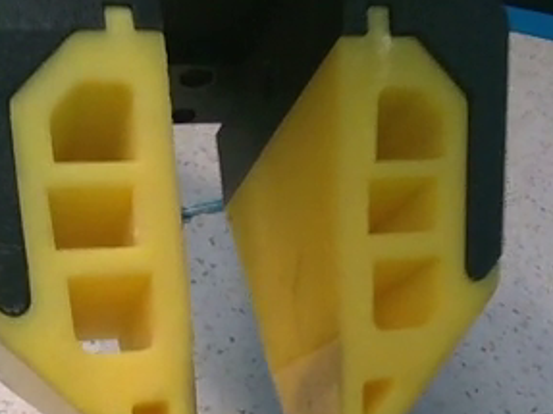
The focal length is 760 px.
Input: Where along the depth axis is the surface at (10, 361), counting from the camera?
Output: 9cm.
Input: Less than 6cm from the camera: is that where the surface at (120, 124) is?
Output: Nope.
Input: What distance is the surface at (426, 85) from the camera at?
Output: 11cm.
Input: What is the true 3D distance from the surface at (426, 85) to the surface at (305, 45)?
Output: 2cm.
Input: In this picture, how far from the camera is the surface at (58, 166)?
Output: 9cm.
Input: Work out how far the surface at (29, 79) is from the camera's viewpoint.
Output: 9cm.
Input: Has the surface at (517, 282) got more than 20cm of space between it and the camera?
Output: Yep.
